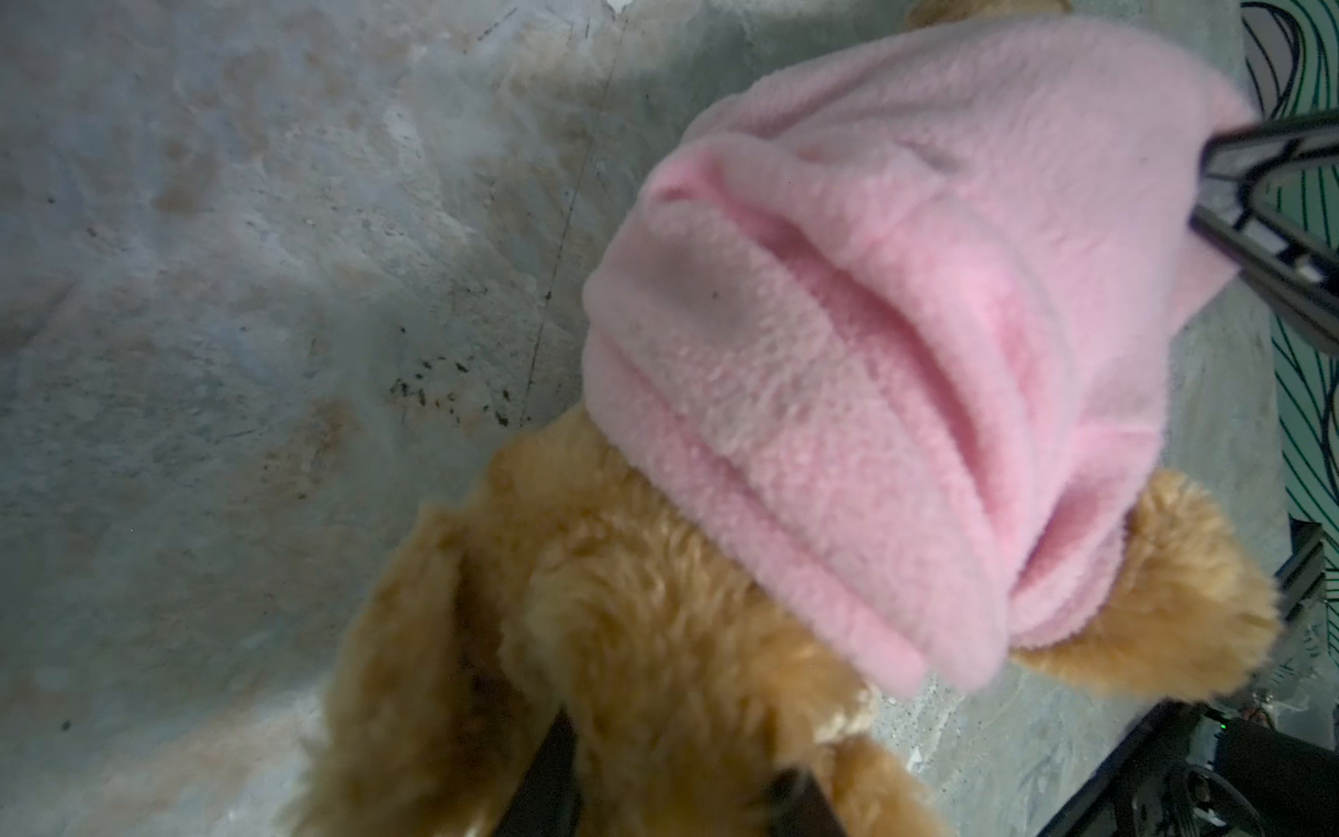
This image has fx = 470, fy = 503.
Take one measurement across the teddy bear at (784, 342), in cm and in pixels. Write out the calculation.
True size ≈ 13.5 cm
Edge pixels: (784, 70), (784, 770)
Apparent size = 770 − 70 = 700 px
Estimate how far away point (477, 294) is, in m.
0.138
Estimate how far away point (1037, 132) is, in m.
0.089
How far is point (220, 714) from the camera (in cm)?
11.3
